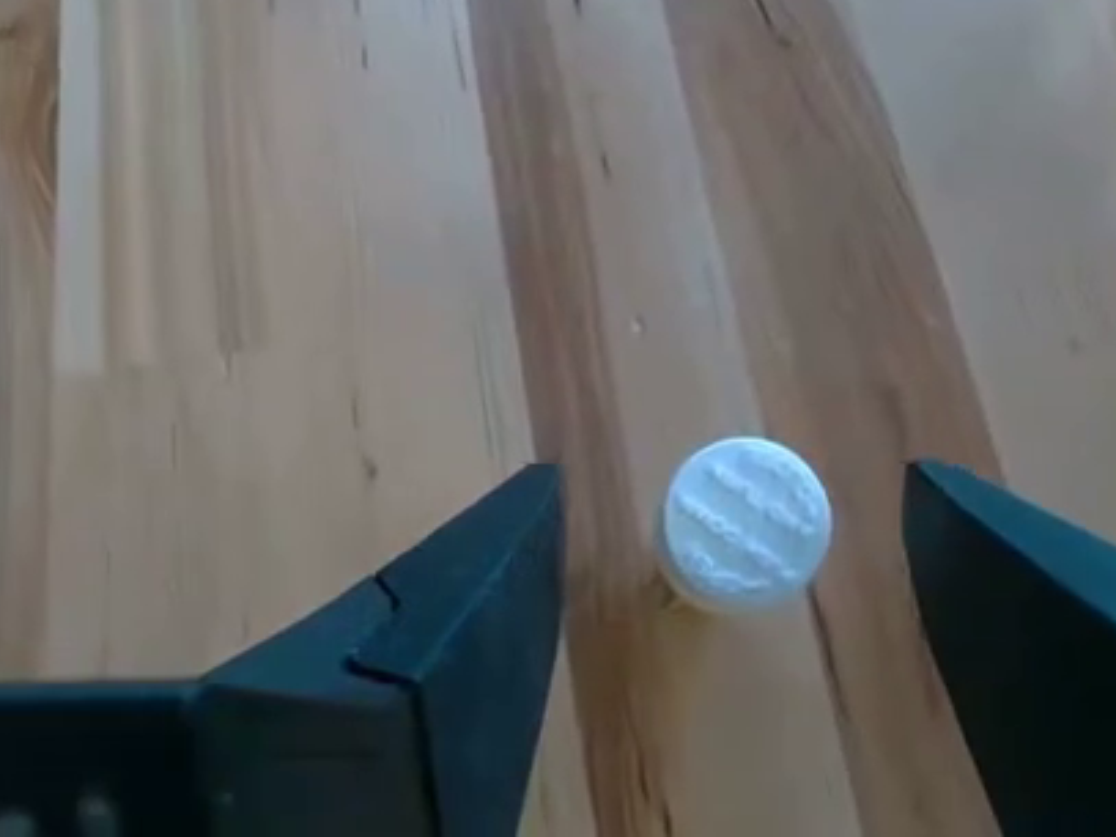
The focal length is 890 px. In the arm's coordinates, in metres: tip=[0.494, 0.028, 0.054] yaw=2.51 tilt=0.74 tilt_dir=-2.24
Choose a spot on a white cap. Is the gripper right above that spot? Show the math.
White cap: pixel (747, 506)
Going straight down, the gripper lands at: (754, 495)
Error right in the picture ≈ -0.003 m
Error up in the picture ≈ -0.004 m
Picture right, in the arm's axes = (cos(yaw), sin(yaw)) = (cos(2.51), sin(2.51)) = (-0.807, 0.590)
Picture up, in the arm's axes = (-sin(yaw), cos(yaw)) = (-0.590, -0.807)
Move = error right * picture right + error up * picture up = -0.003 * (-0.807, 0.590) + (-0.004) * (-0.590, -0.807) = (0.005, 0.001) m
New position = tip + move = (0.494, 0.028) + (0.005, 0.001) = (0.499, 0.029) m
Distance to move = sqrt(0.005^2 + 0.001^2) = 0.005 m
Lined up (within 0.02 m)? 0.005 < 0.02, so yes
